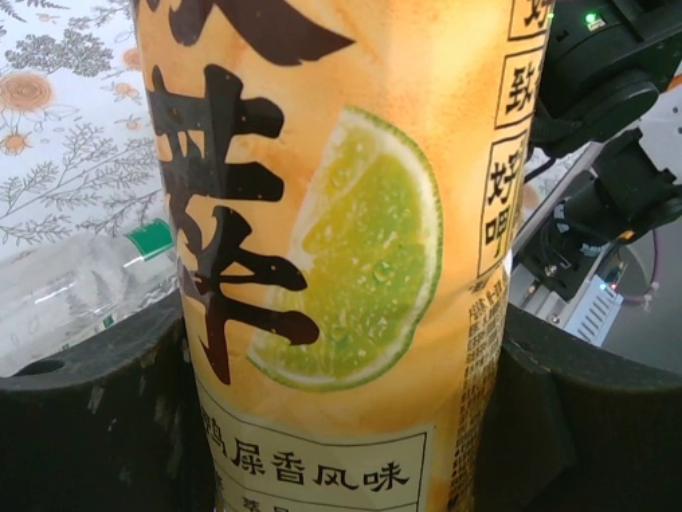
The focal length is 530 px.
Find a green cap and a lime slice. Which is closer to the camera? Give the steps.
Green cap: at (151, 238), depth ≈ 35.1 cm
Lime slice: at (365, 249), depth ≈ 6.8 cm
Depths: 6.8 < 35.1
Answer: lime slice
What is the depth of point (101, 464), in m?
0.067
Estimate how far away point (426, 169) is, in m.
0.066
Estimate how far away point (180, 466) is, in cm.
9.1
